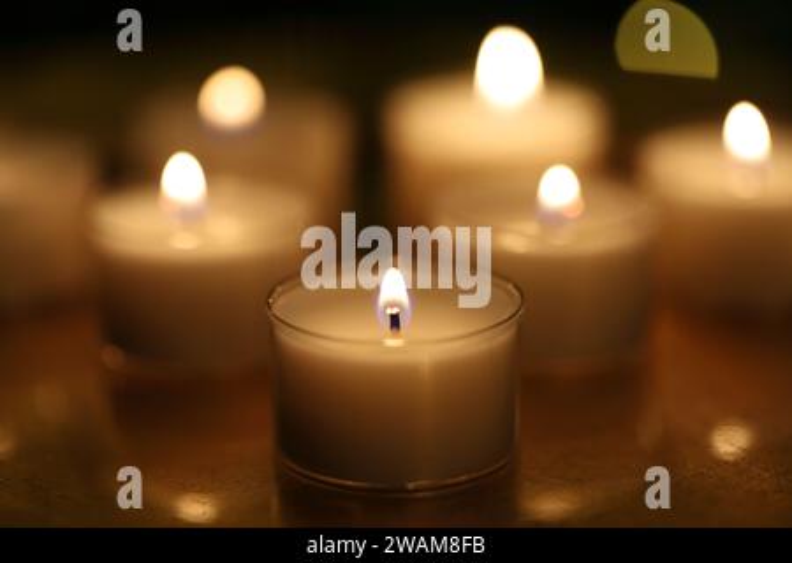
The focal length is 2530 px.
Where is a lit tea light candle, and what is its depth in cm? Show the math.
Pixel: (395, 384)
Opposite edges: (277, 375), (514, 393)
Size in the image = sqrt((514 - 277)**2 + (393 - 375)**2) = 238 px
Real size ~ 3.6 cm
Depth = focal length * real size / size in the image = 2530 * 3.6 / 238 = 38.3 cm
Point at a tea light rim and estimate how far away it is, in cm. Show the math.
Pixel: (409, 340)
Opposite edges: (270, 319), (521, 315)
Size in the image = sqrt((521 - 270)**2 + (319 - 315)**2) = 251 px
Real size ~ 4.0 cm
Depth = focal length * real size / size in the image = 2530 * 4.0 / 251 = 40.3 cm
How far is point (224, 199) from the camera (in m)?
0.457
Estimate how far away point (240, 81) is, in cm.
49.2
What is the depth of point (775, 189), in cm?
45.1
